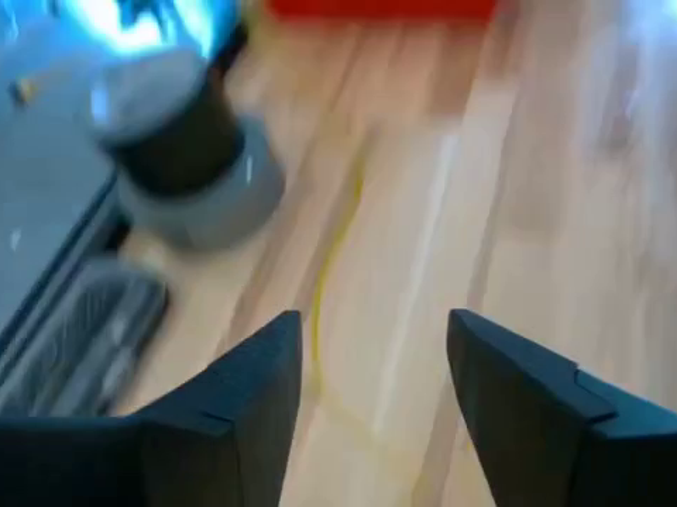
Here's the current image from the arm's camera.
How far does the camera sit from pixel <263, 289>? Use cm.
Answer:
35.7
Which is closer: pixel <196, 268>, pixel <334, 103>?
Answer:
pixel <196, 268>
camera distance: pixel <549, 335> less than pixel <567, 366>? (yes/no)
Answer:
No
